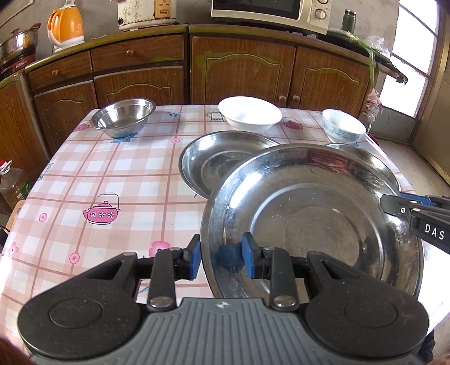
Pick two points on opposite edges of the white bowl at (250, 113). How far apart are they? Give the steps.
Actual span ~ 14.7 cm
Edge pixels: (218, 110), (282, 118)
Span in pixels = sqrt((282 - 218)**2 + (118 - 110)**2) = 64 px
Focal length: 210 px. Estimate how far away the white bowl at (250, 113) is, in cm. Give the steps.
Distance from the camera = focal length * actual span / span in pixels = 210 * 14.7 / 64 = 48.2 cm
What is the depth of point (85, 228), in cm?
27.5
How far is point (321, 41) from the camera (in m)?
0.565
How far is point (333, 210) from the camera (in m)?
0.192
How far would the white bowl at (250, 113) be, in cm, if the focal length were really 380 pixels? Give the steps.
Distance from the camera = focal length * actual span / span in pixels = 380 * 14.7 / 64 = 87.3 cm
